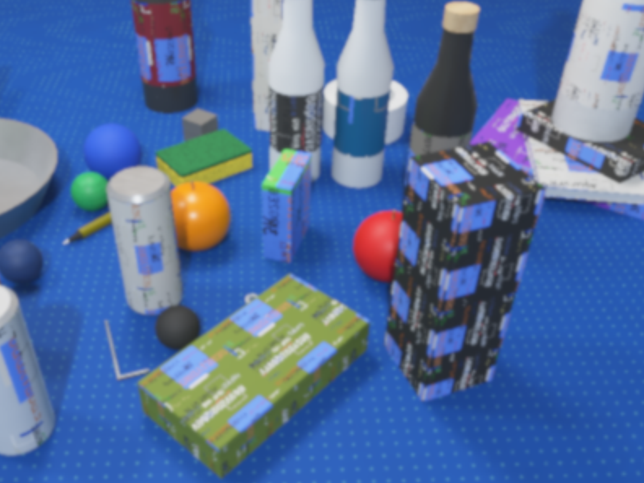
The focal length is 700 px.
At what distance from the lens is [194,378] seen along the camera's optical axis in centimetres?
54.2

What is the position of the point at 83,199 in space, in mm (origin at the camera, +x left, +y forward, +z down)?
(258, 748, -46)

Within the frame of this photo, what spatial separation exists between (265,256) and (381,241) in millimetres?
129

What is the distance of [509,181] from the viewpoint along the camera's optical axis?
1.604 feet

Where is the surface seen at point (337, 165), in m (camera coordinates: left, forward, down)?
(-0.018, 0.828, -0.089)

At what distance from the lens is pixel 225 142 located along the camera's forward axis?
852 mm

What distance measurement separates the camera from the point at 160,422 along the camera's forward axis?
21.37 inches

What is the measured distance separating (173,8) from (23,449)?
579 mm

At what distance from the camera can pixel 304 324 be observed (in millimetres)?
594

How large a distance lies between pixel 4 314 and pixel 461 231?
1.013 ft

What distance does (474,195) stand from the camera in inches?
18.63

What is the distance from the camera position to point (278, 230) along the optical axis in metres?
0.69

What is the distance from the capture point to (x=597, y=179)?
31.75 inches
